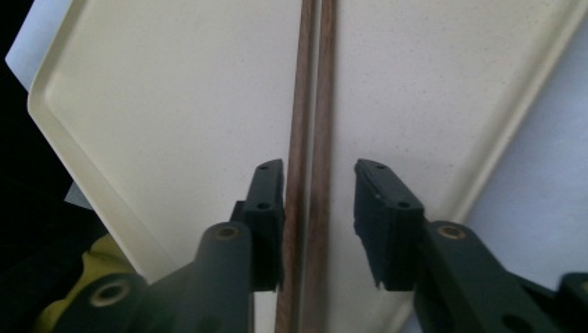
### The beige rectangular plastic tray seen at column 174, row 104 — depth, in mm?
188

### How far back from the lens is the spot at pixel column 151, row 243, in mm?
167

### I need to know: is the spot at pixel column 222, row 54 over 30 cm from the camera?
nope

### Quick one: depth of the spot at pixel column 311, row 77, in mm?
137

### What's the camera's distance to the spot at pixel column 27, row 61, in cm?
38.1

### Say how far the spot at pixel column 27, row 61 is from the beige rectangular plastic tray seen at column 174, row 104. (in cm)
34.1

